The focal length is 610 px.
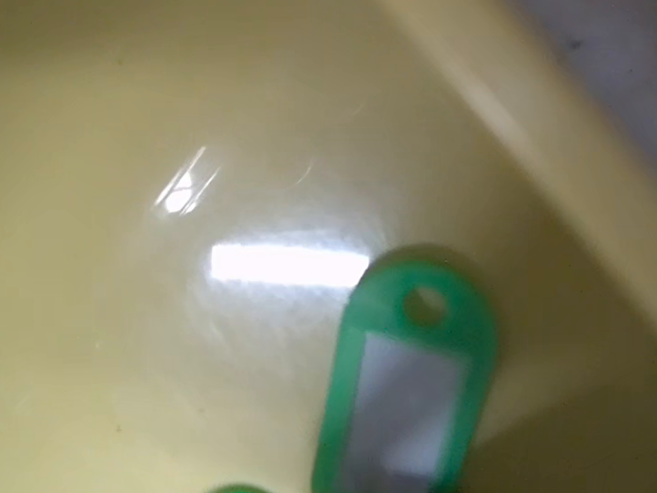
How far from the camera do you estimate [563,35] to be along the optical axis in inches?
2.85

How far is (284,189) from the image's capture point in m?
0.090

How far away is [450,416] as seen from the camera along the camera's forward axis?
0.091m

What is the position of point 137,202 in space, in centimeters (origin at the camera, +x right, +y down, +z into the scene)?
(-3.0, -0.7, 9.8)

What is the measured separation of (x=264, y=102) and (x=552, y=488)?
6.7 cm

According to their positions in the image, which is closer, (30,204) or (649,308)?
(649,308)

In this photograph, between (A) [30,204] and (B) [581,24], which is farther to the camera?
(A) [30,204]

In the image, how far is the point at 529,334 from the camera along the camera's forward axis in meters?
0.084

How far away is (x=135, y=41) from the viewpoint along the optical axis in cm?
8.8

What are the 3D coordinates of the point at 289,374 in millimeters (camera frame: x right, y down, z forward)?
(-6, 19, 100)

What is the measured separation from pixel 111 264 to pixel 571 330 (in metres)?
0.072

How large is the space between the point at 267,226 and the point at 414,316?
2.5cm

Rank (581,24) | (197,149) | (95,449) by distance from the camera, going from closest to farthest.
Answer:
(581,24) < (197,149) < (95,449)

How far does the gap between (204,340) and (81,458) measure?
0.039 m

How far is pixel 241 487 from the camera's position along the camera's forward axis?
0.368 ft

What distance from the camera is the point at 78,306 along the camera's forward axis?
0.109 m

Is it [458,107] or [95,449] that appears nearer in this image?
[458,107]

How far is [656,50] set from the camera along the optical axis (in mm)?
70

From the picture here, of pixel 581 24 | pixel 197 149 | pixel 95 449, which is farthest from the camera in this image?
pixel 95 449

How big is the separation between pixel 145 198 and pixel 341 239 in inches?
1.27

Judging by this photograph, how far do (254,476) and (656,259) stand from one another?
7.3 cm

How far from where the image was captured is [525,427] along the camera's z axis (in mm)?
89

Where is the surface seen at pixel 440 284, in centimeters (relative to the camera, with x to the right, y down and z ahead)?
(1.6, 0.4, 8.4)
